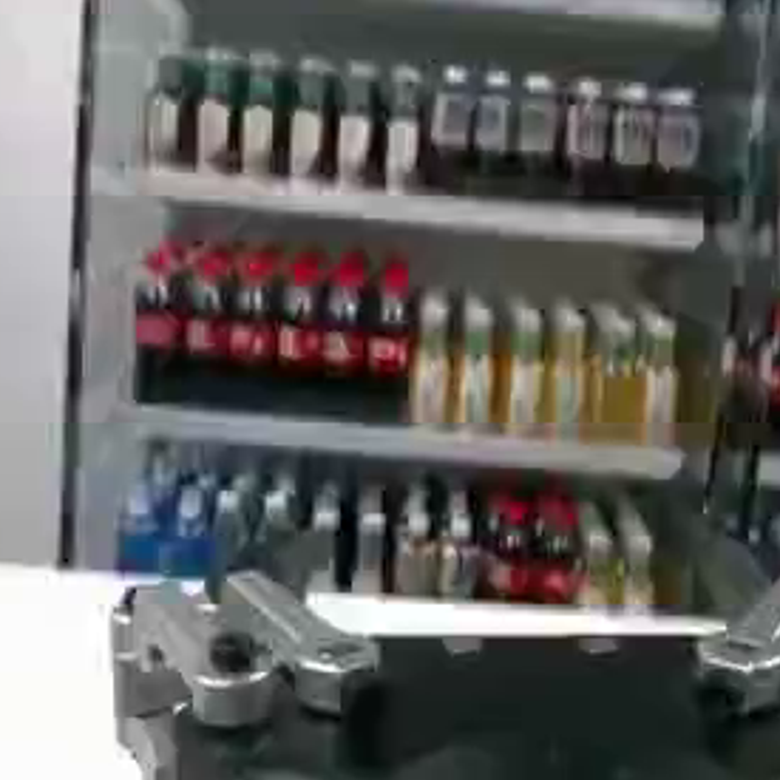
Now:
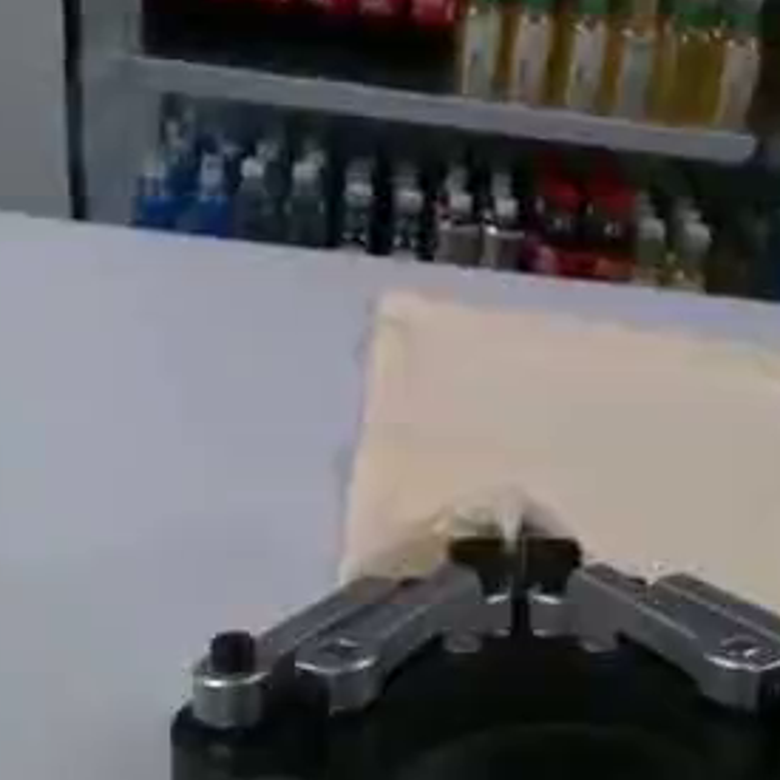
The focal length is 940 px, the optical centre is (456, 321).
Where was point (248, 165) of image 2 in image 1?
[224, 498]
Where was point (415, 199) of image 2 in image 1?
[378, 523]
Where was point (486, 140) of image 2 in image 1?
[442, 466]
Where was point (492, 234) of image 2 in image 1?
[449, 553]
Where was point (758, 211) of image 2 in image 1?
[693, 521]
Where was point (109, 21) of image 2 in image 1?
[106, 380]
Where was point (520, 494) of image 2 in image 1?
out of view
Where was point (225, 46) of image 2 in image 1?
[207, 395]
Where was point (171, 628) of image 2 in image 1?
out of view
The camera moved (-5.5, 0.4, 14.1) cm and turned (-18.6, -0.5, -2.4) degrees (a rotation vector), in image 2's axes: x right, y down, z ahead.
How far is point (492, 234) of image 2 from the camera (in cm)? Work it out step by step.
Same point in image 1: (449, 553)
Lens distortion: small
With the camera's turn undone = (449, 553) rotated by (18.6, 0.5, 2.4) degrees = (454, 243)
Shift in x = 454 - 492 = -38 px
Pixels from centre = 454 - 456 = -2 px
Depth = (focal length · move right - pixels from centre · move ahead) / shift = (940 · (-5.5) - (-2) · 14.1) / (-38) = (-5170 - (-28.2)) / (-38) = -5141.8 / (-38) = 135.3 cm
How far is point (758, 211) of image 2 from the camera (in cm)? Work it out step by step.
Same point in image 1: (693, 521)
Lens distortion: small
With the camera's turn undone = (693, 521) rotated by (18.6, 0.5, 2.4) degrees = (696, 222)
Shift in x = 696 - 758 = -62 px
Pixels from centre = 696 - 456 = 240 px
Depth = (focal length · move right - pixels from centre · move ahead) / shift = (940 · (-5.5) - 240 · 14.1) / (-62) = (-5170 - 3384) / (-62) = -8554 / (-62) = 138.0 cm
